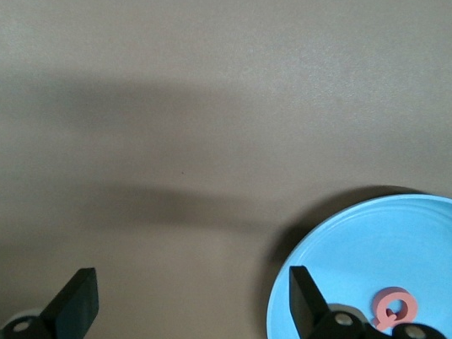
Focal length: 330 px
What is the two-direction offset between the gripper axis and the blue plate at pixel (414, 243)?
The alignment correction needed for the blue plate at pixel (414, 243) in the tool frame is 16.6 cm right and 2.1 cm down.

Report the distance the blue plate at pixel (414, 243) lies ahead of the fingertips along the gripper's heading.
For the fingertips to be even with the blue plate at pixel (414, 243), the arm must advance 8.3 cm.

